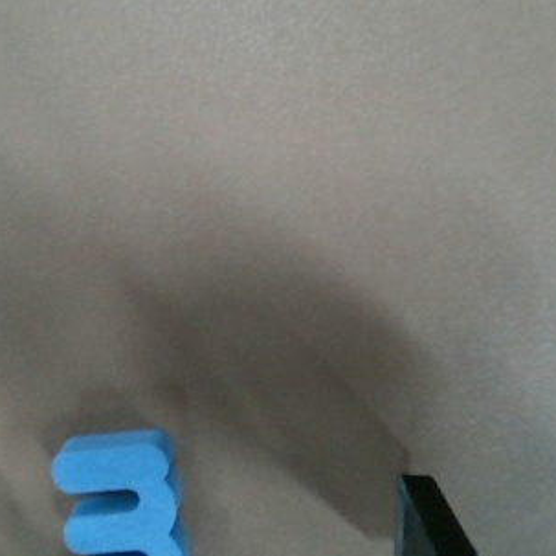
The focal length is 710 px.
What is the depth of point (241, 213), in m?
0.141
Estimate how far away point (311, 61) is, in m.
0.135
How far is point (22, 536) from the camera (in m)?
0.155
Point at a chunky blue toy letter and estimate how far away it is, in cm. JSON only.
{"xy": [127, 529], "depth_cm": 14.5}
